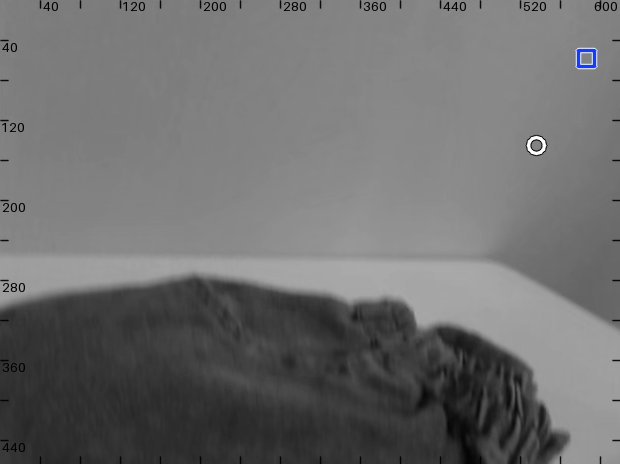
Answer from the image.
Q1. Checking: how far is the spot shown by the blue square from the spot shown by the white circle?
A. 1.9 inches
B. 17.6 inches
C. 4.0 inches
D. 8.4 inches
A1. C

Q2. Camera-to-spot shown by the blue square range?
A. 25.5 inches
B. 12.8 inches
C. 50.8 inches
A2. A

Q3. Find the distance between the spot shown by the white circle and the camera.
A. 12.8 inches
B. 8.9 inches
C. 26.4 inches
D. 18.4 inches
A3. C

